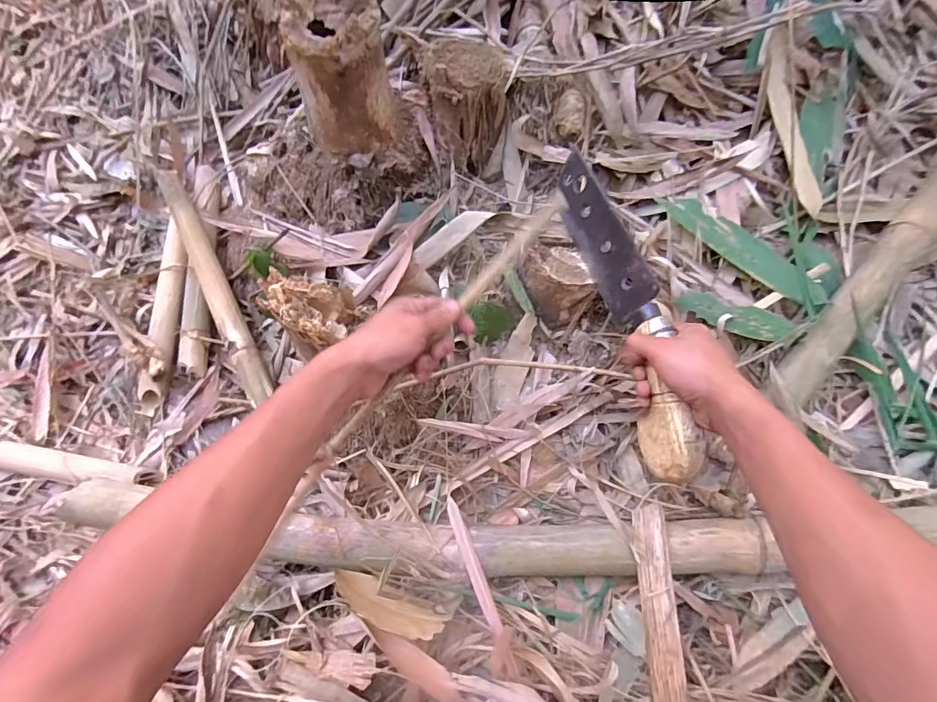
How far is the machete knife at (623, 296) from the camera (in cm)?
49.7
